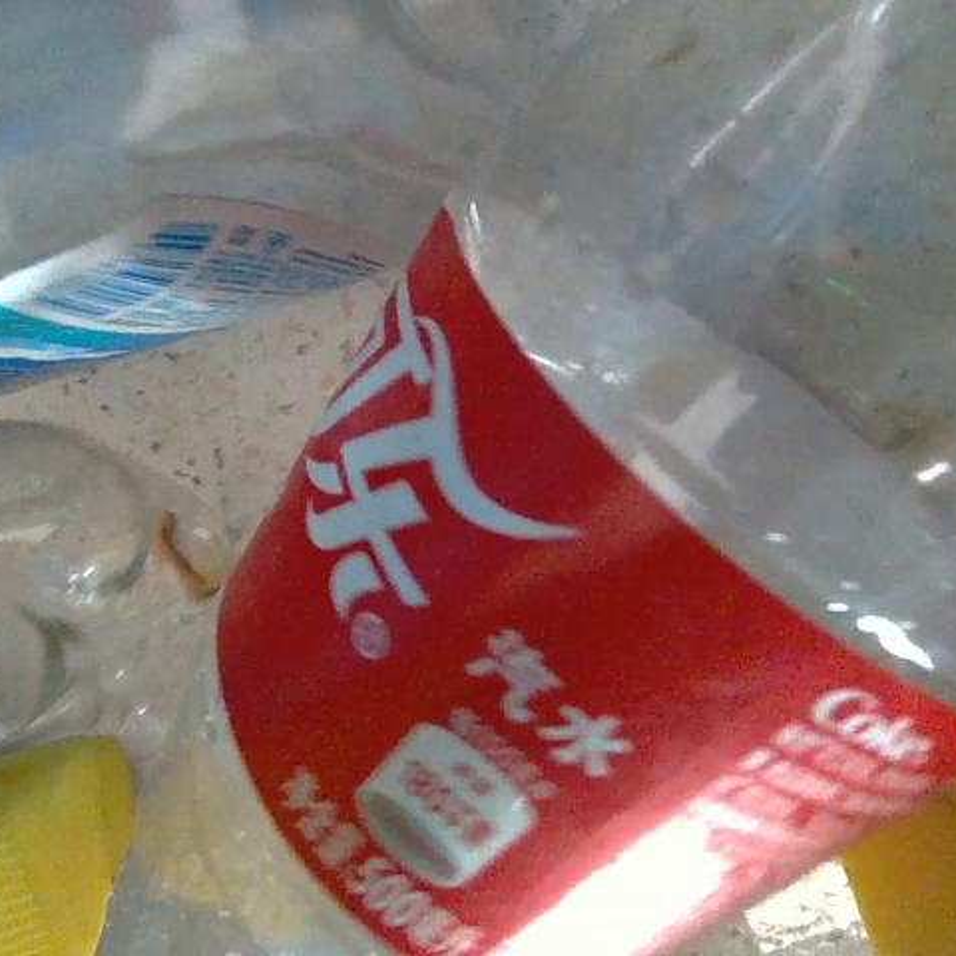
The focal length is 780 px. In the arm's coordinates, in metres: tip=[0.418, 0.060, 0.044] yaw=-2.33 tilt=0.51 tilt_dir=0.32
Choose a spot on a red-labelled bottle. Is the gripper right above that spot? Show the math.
Red-labelled bottle: pixel (626, 680)
Going straight down, the gripper lands at: (478, 775)
Offset right in the image ≈ 0.024 m
Offset up in the image ≈ 0.030 m
Image right, in the arm's axes = (cos(yaw), sin(yaw)) = (cos(-2.33), sin(-2.33)) = (-0.688, -0.725)
Image up, in the arm's axes = (-sin(yaw), cos(yaw)) = (0.725, -0.688)
Move = offset right · image right + offset up · image up = 0.024 · (-0.688, -0.725) + 0.030 · (0.725, -0.688) = (0.005, -0.038) m
New position = tip + move = (0.418, 0.060) + (0.005, -0.038) = (0.423, 0.022) m
Distance to move = √(0.005² + (-0.038)²) = 0.038 m
Lined up (within 0.02 m)? 0.038 ≥ 0.02, so no
